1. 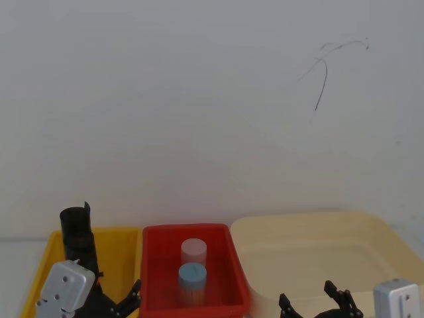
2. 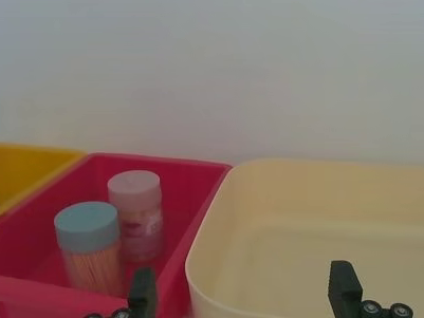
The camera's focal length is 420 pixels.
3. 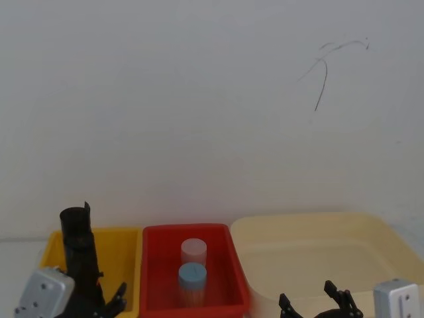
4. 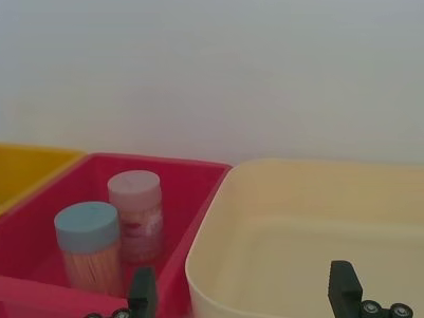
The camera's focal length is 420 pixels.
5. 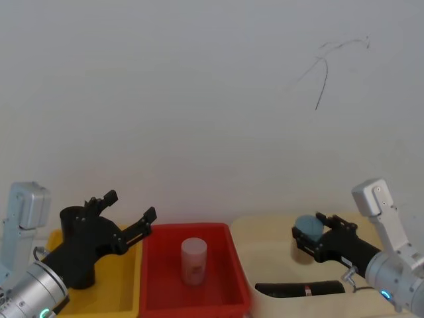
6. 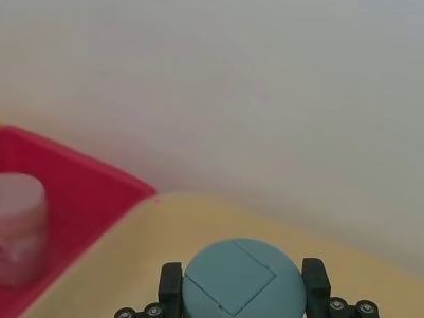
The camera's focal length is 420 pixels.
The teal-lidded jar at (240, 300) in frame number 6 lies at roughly 153mm from the camera.
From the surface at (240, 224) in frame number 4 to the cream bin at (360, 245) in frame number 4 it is 129mm.
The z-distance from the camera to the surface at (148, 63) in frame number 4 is 510mm.
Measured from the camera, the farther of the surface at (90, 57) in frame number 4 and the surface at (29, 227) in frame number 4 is the surface at (90, 57) in frame number 4.
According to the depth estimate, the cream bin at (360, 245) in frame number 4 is 426mm from the camera.
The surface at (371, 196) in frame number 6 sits 360mm from the camera.
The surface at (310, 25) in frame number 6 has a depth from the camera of 326mm.
